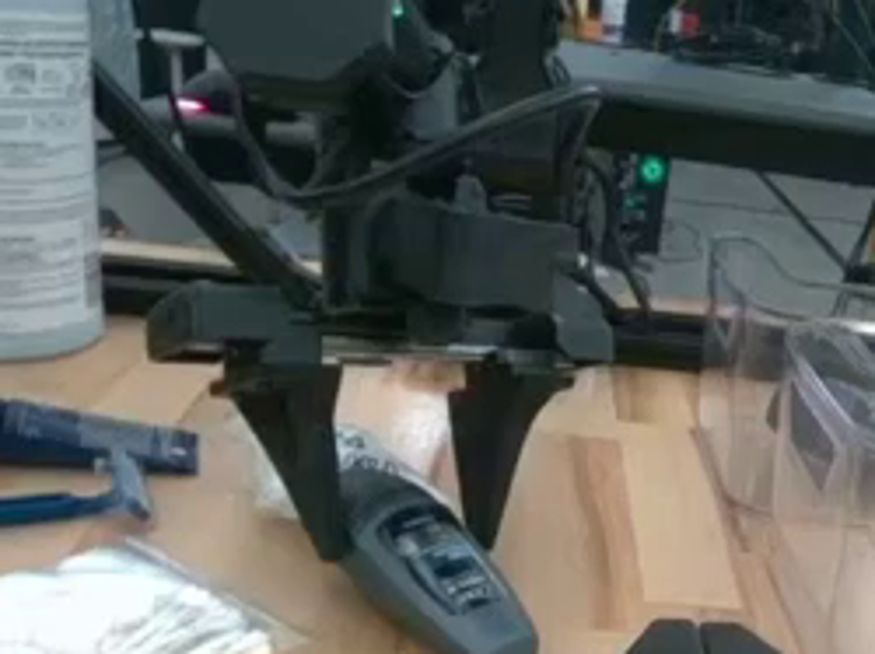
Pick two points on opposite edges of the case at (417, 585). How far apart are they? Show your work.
Real size ≈ 4.3 cm
Edge pixels: (389, 614), (470, 533)
Size in the image = √((470 - 389)² + (614 - 533)²) = 115 px
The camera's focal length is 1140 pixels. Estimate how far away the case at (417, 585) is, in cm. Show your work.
Depth = focal length · real size / size in the image = 1140 · 4.3 / 115 = 42.6 cm
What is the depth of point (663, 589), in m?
0.483
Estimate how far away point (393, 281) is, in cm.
41.0
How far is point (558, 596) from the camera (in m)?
0.465
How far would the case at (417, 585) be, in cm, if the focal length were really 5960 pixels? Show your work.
Depth = focal length · real size / size in the image = 5960 · 4.3 / 115 = 222.9 cm
